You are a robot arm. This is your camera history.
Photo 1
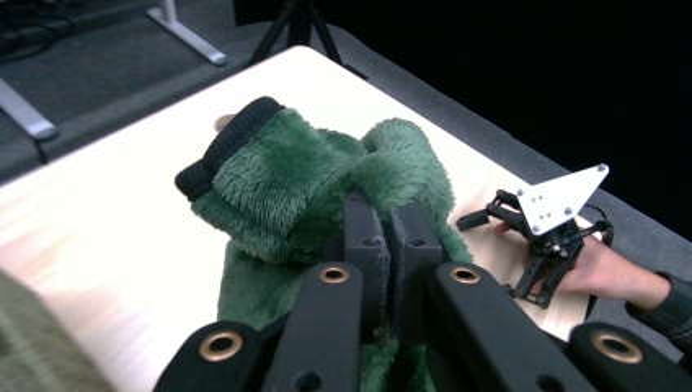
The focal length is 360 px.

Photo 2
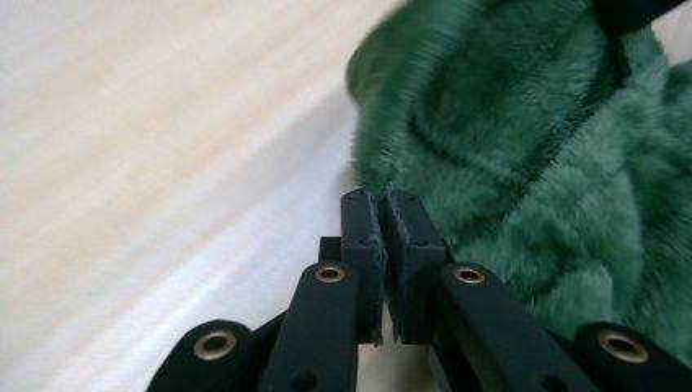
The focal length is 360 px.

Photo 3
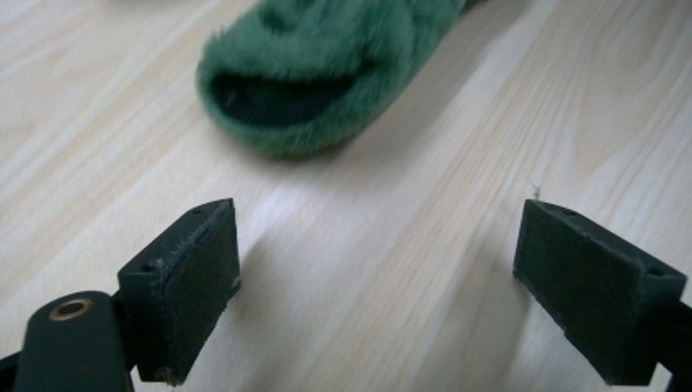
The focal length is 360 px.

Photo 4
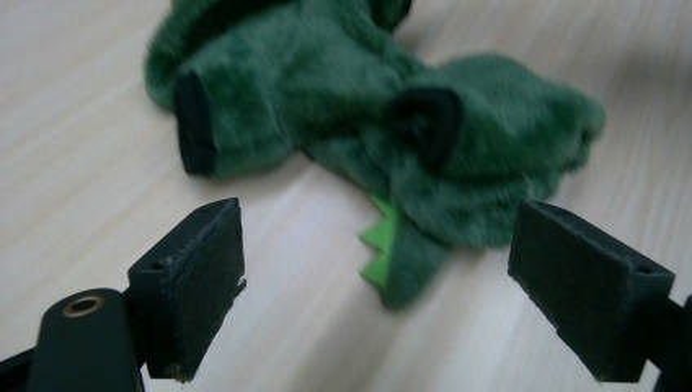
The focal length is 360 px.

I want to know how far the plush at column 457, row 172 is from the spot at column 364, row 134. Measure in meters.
It comes to 0.05 meters.
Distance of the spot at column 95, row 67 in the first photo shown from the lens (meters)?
Approximately 1.45 meters.
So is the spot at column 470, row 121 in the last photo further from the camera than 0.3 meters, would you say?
No
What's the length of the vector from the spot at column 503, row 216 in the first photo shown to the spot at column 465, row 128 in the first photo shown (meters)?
Around 1.25 meters.
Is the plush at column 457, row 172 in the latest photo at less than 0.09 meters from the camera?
No
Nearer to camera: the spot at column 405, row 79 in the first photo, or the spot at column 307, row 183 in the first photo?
That would be the spot at column 307, row 183 in the first photo.
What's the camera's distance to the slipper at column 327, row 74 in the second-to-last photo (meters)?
Close to 0.10 meters.
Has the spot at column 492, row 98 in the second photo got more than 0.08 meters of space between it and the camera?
Yes
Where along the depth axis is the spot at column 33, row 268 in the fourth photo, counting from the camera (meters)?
0.16 meters or so.
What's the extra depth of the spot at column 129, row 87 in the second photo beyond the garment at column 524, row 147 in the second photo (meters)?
Roughly 0.07 meters.
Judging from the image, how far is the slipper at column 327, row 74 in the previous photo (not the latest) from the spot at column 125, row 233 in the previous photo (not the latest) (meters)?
approx 0.08 meters
